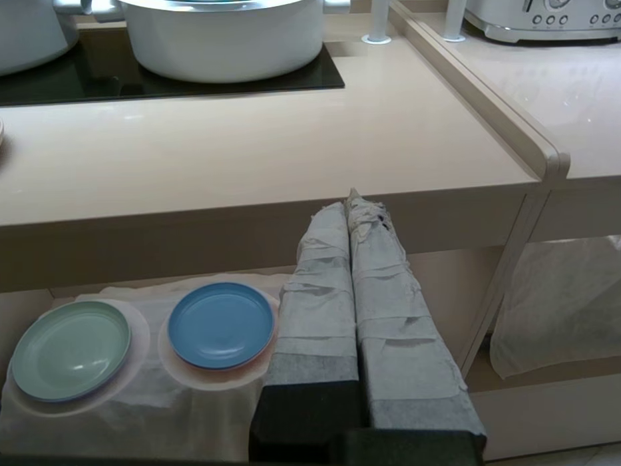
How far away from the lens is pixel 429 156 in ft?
1.644

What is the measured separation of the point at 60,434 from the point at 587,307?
985 millimetres

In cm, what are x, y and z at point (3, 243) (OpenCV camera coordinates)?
(-30.2, 1.0, 41.8)

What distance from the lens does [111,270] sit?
1.522 ft

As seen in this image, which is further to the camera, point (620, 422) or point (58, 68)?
point (620, 422)

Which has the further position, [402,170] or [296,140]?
[296,140]

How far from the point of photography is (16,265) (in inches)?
17.32

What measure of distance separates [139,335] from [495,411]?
73.0 cm

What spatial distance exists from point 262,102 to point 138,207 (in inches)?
10.57

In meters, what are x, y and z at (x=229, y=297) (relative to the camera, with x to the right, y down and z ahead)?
(-0.164, 0.130, 0.862)

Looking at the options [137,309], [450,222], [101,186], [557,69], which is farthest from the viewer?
[137,309]

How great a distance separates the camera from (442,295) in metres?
0.758

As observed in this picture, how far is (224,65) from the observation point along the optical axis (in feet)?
2.030

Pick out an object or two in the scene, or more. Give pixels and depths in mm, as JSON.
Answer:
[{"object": "mint-green plate", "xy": [71, 349], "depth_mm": 775}, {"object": "blue plate", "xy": [220, 325], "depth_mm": 820}]

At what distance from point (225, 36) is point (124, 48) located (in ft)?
0.931

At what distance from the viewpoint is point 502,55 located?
0.778 metres

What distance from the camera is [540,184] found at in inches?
18.49

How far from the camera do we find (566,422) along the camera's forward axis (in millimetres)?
961
